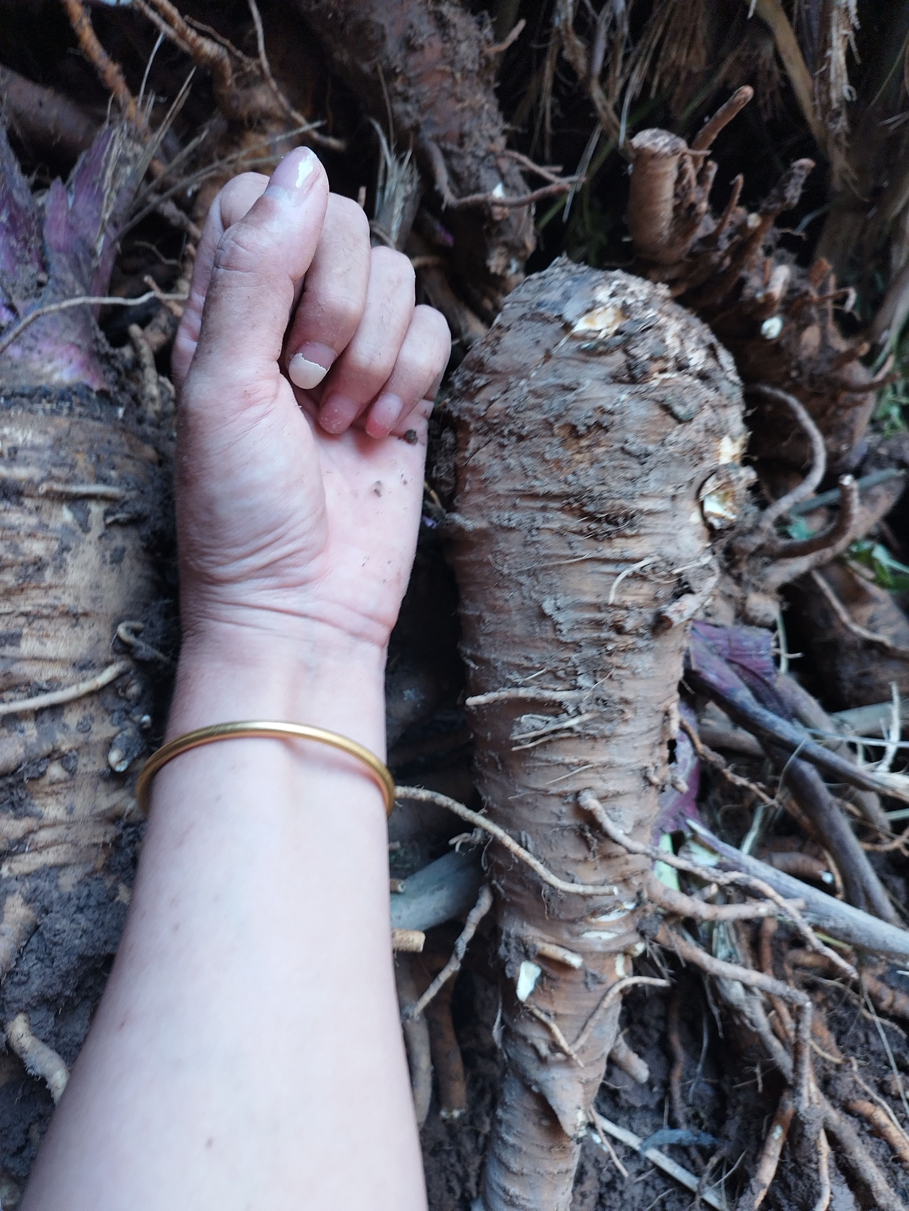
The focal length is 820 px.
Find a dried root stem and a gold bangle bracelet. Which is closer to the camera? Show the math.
Dried root stem: at (717, 878), depth ≈ 24.3 cm
Gold bangle bracelet: at (272, 734), depth ≈ 20.1 cm
Comparison: 20.1 < 24.3
Answer: gold bangle bracelet
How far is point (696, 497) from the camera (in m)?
0.234
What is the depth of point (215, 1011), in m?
0.165
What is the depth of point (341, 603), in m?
0.234
